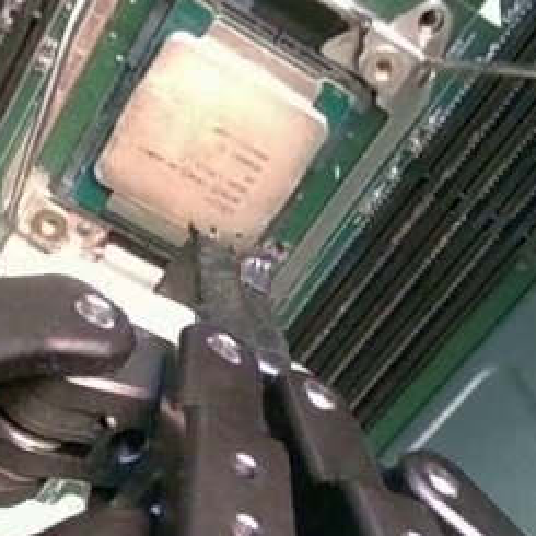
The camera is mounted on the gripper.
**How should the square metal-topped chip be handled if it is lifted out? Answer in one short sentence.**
Hold it gently by its edges and lift it straight up, without touching the contacts underneath.

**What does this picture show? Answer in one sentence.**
A dark mechanical gripper with jointed fingers reaches toward a square metal-topped processor in its socket on a green circuit board, beside a row of long dark slots.

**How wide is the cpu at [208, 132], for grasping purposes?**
43 mm.

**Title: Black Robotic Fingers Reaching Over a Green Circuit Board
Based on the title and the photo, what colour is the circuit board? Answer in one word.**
Green

